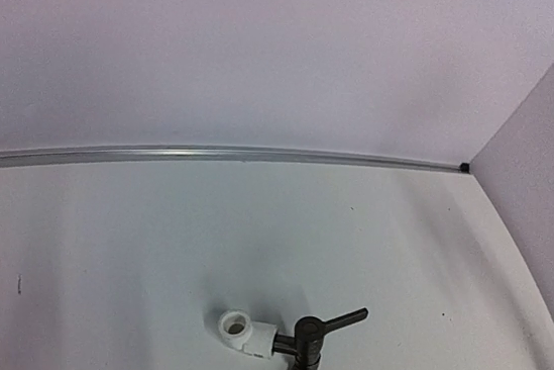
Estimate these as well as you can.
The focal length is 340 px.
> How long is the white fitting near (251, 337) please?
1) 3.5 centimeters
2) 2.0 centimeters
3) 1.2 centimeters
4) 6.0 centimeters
4)
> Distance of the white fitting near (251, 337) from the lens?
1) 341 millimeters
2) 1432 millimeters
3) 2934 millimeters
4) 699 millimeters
1)
